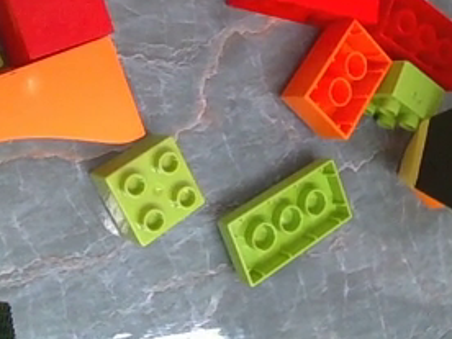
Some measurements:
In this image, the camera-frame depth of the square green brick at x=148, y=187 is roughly 0.24 m.
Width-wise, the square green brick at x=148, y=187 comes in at 0.03 m.
